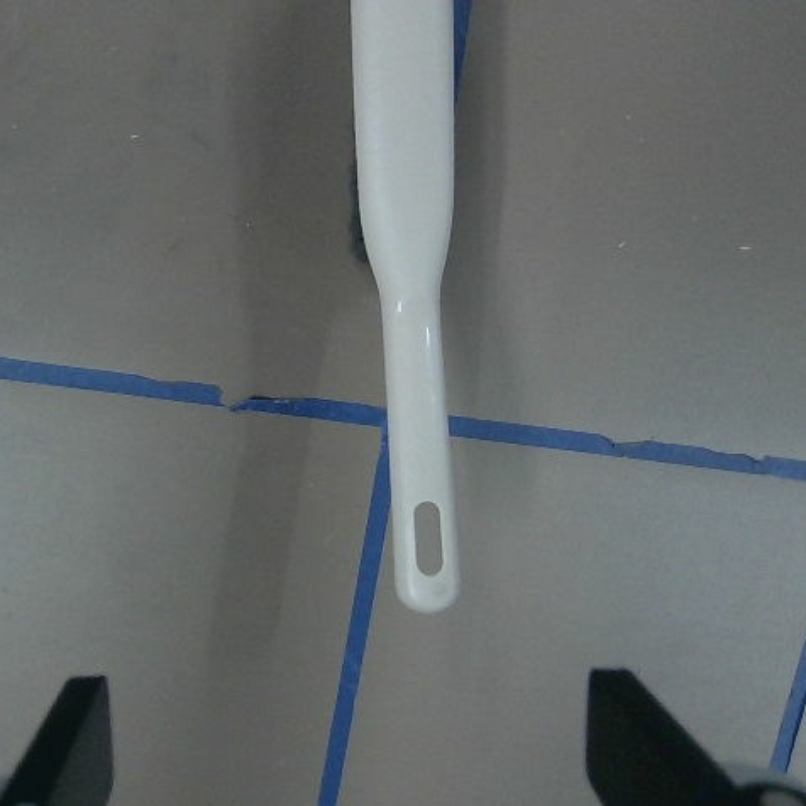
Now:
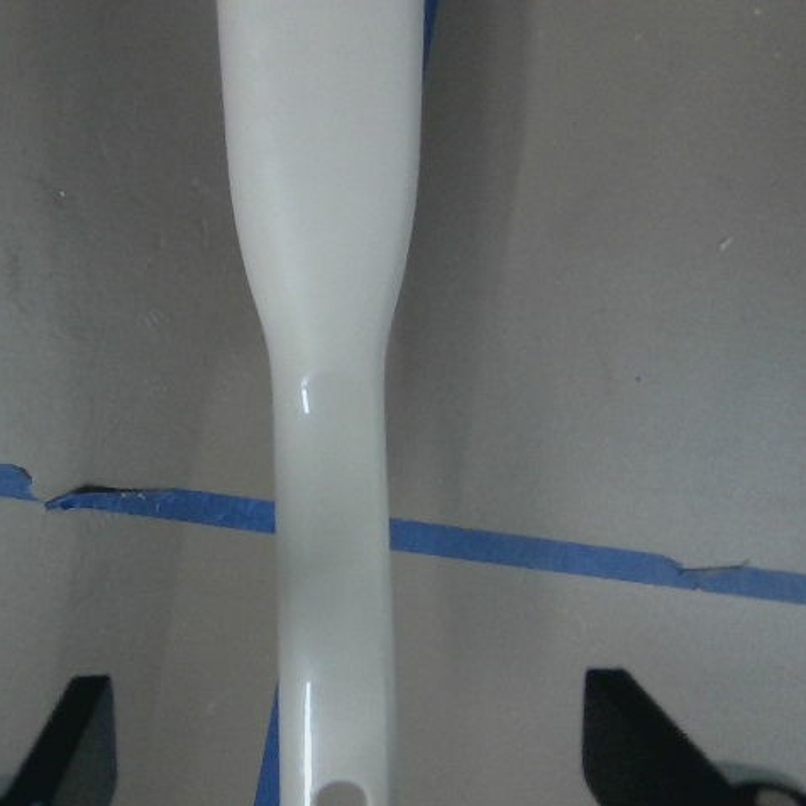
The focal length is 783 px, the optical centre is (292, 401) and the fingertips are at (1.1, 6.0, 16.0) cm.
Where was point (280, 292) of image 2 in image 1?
[385, 252]
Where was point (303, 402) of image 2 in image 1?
[400, 316]
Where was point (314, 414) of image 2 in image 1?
[405, 323]
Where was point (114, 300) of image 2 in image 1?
[274, 284]
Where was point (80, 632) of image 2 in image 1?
[247, 491]
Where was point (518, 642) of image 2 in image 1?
[516, 492]
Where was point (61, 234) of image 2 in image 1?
[246, 247]
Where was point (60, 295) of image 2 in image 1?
[244, 282]
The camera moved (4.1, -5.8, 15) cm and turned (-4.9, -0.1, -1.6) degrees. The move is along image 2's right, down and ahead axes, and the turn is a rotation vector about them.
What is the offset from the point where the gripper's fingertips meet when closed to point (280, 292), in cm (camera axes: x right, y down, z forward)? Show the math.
Match in image 1: (385, 252)
Lens distortion: small
Without the rotation = (385, 252) rotated by (4.9, 0.1, 1.6) degrees = (393, 184)
Disparity in x = 393 − 280 = 113 px
Pixels from centre = 393 − 292 = 101 px
Depth = (focal length × move right − pixels from centre × move ahead) / disparity = (783 × 4.1 − 101 × 15) / 113 = (3210.3 − 1515) / 113 = 1695.3 / 113 = 15.0 cm
Right of the camera = (x − centre x) × depth / focal length = (280 − 292) × 15.0 / 783 = -0.2 cm
Down from the camera = (y − centre y) × depth / focal length = (292 − 401) × 15.0 / 783 = -2.1 cm
Offset = (right, down, depth) − fingertips = (-0.2, -2.1, 15.0) − (1.1, 6.0, 16.0) = (-1.3, -8.1, -1.0) cm
Is that point where the fingertips would close? no
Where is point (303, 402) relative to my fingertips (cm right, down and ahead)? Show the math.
Match in image 1: (400, 316)
Lens distortion: small
Without the rotation = (400, 316) rotated by (4.9, 0.1, 1.6) degrees = (406, 251)
Disparity in y = 251 − 402 = -151 px
Pixels from centre = 251 − 401 = -150 px
Depth = (focal length × move down − pixels from centre × move ahead) / disparity = (783 × (-5.8) − (-150) × 15) / (-151) = (-4541.4 − (-2250)) / (-151) = -2291.4 / (-151) = 15.2 cm
Right of the camera = (x − centre x) × depth / focal length = (303 − 292) × 15.2 / 783 = 0.2 cm
Down from the camera = (y − centre y) × depth / focal length = (402 − 401) × 15.2 / 783 = 0.0 cm
Offset = (right, down, depth) − fingertips = (0.2, 0.0, 15.2) − (1.1, 6.0, 16.0) = (-0.9, -6.0, -0.8) cm
Is that point where the fingertips would close? no
